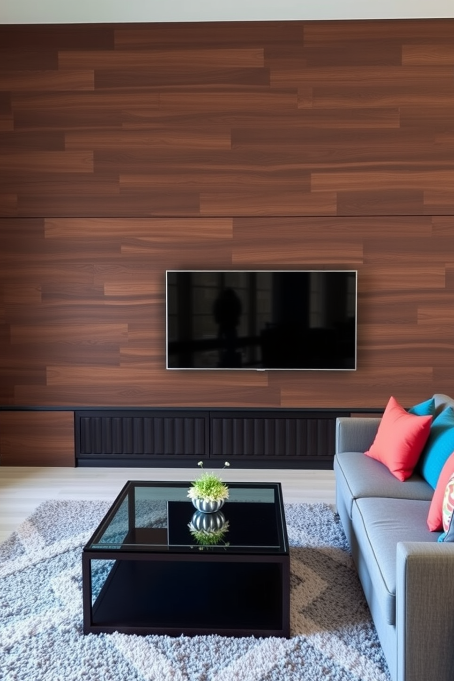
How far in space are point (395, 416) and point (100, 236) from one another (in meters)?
2.73

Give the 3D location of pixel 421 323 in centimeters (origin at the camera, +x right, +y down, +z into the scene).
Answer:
(157, -14, 455)

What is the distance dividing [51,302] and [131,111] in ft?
5.48

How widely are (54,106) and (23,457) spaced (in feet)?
9.41

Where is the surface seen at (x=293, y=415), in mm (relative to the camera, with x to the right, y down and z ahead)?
(542, 614, 4595)

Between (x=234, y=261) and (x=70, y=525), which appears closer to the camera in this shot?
(x=70, y=525)

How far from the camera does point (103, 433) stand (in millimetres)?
4662

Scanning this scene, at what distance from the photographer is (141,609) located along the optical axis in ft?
7.89

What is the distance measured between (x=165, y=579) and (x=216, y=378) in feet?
7.28

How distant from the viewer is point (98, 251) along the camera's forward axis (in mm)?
4599

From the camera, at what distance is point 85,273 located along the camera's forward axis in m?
4.61

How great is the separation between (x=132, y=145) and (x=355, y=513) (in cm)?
333

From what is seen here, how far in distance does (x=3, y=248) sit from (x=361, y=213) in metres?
2.93

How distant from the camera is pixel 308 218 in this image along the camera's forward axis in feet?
14.9

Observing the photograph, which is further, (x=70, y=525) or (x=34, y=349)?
(x=34, y=349)

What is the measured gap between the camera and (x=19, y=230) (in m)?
4.62

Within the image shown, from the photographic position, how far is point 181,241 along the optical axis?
458 centimetres

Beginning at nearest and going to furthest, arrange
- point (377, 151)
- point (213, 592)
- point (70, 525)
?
point (213, 592)
point (70, 525)
point (377, 151)

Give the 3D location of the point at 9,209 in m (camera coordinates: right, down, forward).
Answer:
(-1.78, -1.07, 4.61)

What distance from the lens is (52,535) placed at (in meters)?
3.23

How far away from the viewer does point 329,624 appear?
2.38m

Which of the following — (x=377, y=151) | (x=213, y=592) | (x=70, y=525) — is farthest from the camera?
(x=377, y=151)

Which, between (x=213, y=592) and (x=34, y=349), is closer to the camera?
(x=213, y=592)
